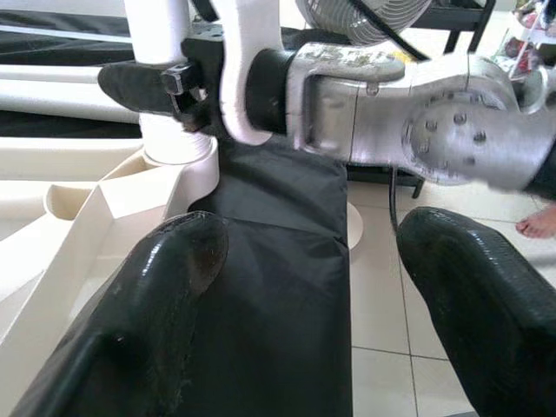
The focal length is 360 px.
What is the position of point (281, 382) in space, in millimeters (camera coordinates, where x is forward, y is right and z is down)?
(208, 1, 104)

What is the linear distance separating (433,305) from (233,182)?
0.902ft

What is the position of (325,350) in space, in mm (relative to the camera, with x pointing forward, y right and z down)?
(223, 29, 91)

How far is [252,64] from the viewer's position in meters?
0.179

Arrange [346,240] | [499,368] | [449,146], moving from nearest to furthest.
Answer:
[499,368], [449,146], [346,240]

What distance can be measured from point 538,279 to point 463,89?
123 millimetres

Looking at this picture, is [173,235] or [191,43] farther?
[191,43]

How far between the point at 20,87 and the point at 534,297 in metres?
0.495

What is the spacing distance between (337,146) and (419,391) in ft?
2.753

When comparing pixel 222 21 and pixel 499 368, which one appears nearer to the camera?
pixel 499 368

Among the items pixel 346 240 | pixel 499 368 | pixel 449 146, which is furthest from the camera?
pixel 346 240

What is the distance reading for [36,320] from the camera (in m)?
0.181

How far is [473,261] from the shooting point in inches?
2.67

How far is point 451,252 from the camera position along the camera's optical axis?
0.243 feet

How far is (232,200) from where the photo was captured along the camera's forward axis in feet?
1.064

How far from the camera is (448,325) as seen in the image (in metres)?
0.080

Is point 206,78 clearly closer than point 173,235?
No

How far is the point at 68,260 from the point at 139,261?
0.175 meters

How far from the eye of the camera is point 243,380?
0.207m

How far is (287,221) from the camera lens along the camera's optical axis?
30.4cm

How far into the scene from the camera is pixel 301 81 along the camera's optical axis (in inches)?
6.79

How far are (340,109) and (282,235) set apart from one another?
0.140 meters

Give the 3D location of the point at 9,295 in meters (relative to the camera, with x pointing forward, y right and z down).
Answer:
(0.212, -0.164, 0.054)
